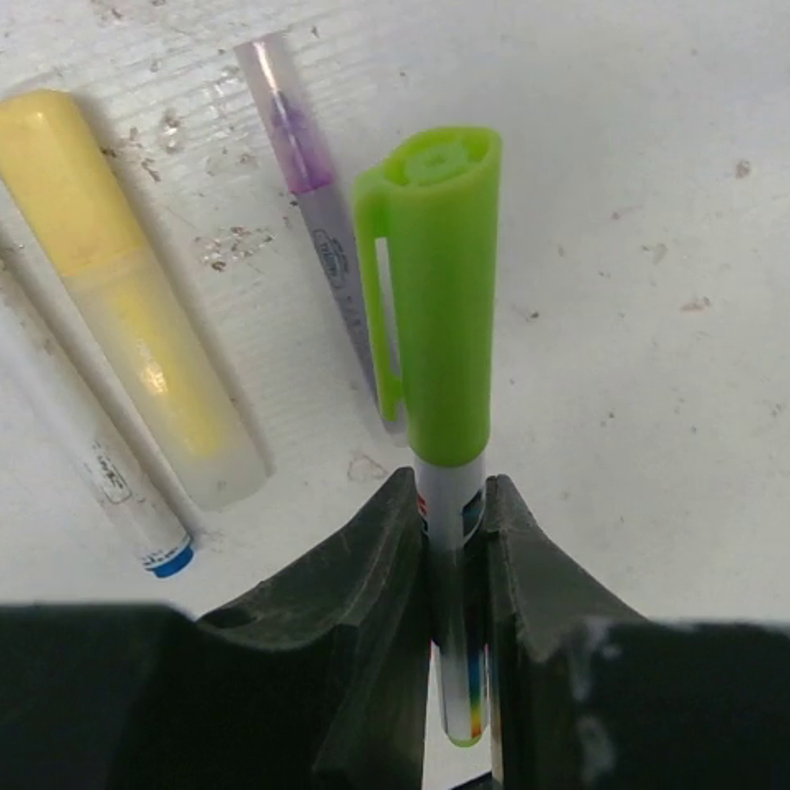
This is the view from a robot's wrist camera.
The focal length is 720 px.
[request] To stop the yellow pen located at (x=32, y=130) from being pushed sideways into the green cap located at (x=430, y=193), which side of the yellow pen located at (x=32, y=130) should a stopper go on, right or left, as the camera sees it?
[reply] right
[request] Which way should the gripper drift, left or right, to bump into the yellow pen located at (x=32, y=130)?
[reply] left
